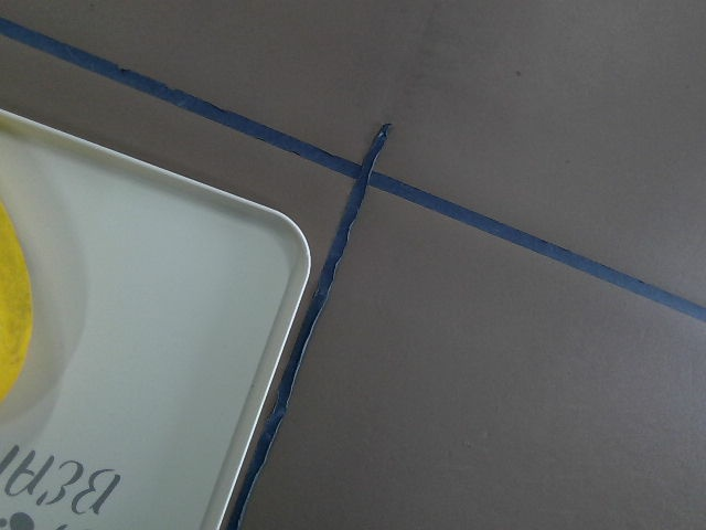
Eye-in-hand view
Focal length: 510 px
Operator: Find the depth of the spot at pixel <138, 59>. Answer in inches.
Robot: Approximately 12.6 inches.
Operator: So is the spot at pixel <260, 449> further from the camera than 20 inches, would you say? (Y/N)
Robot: N.
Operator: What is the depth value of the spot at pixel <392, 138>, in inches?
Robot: Approximately 13.7 inches.
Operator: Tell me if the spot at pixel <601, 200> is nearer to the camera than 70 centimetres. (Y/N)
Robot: Y.
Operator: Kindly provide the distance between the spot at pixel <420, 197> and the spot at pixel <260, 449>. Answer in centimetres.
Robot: Approximately 19.6 centimetres.
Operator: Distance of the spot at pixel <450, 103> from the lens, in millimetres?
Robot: Approximately 355 millimetres.
